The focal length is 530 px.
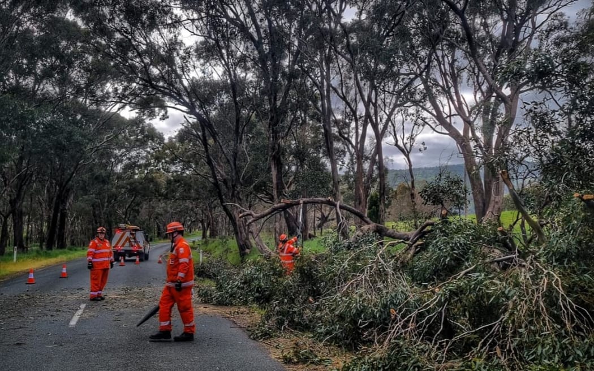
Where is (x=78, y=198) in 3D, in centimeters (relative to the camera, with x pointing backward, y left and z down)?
(-4675, 1940, 113)

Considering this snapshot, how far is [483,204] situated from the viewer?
66.0 ft

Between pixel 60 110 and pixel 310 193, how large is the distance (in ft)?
43.4

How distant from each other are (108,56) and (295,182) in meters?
11.4

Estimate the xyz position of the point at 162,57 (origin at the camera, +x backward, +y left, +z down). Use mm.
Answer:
(-22828, 5861, -5566)

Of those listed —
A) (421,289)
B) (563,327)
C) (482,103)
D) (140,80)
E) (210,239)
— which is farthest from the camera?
(210,239)

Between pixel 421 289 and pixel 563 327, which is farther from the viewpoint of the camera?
pixel 421 289

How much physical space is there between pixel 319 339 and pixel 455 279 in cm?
234

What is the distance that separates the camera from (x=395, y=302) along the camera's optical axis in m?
7.66

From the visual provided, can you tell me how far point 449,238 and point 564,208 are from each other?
2.16 m

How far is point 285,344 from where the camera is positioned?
27.3 ft

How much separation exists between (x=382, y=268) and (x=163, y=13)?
1668cm

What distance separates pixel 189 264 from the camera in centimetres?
835

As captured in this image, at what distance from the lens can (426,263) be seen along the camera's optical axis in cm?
941

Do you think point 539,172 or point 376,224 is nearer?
point 539,172

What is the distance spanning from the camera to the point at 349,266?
31.6 ft

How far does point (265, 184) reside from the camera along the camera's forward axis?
30.4m

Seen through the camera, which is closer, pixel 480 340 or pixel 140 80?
pixel 480 340

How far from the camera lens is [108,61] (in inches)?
998

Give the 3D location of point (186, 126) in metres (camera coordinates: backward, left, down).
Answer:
(-31.11, 6.51, -3.47)

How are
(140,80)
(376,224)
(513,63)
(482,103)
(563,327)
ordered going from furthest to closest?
1. (140,80)
2. (482,103)
3. (376,224)
4. (513,63)
5. (563,327)

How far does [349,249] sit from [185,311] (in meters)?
4.32

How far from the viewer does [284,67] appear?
76.5 feet
